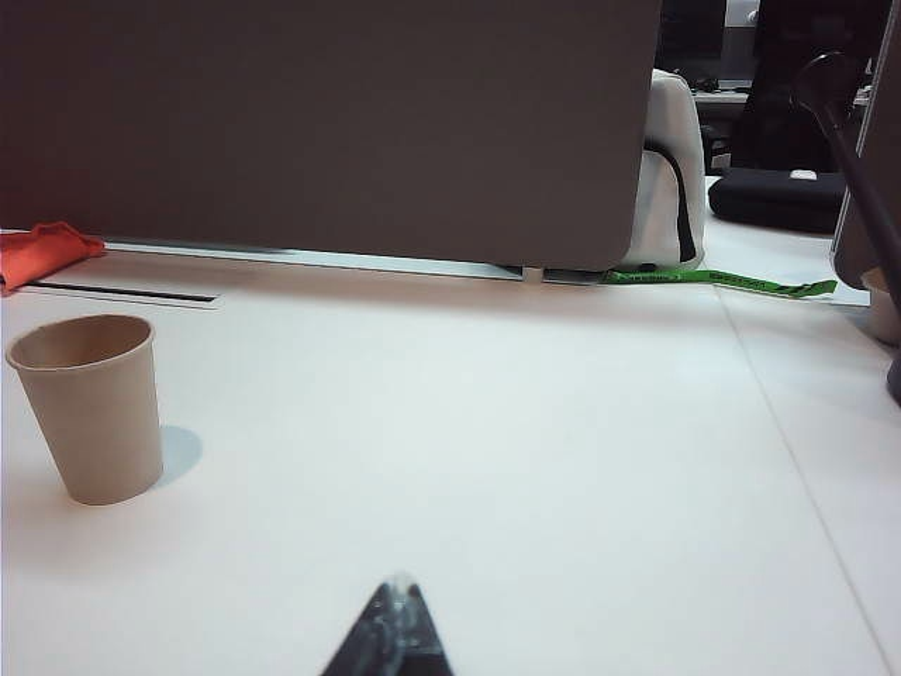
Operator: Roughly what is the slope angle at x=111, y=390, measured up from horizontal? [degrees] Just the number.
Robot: 81
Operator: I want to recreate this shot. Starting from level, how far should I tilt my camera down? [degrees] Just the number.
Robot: 24
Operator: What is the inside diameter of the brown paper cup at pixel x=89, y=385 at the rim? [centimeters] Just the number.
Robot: 6.9
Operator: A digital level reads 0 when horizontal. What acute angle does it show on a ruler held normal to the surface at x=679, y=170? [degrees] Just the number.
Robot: 9
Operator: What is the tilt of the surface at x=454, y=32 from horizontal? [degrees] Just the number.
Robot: 86
